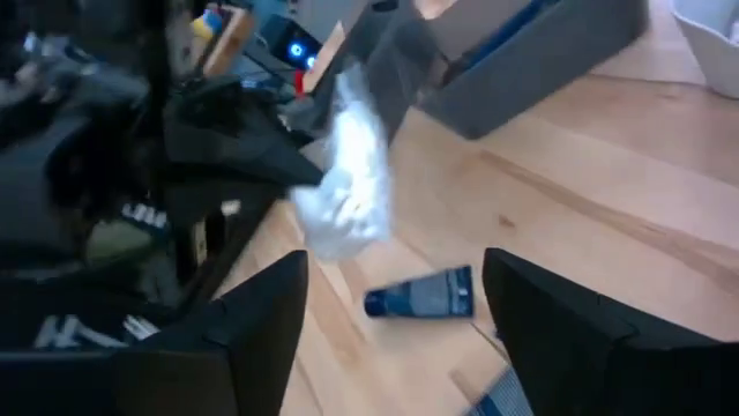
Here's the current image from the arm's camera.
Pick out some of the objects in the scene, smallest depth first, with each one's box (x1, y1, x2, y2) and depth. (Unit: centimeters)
dark blue tube: [364, 266, 475, 319]; 32.1 cm
gray plastic bin: [314, 0, 648, 140]; 40.8 cm

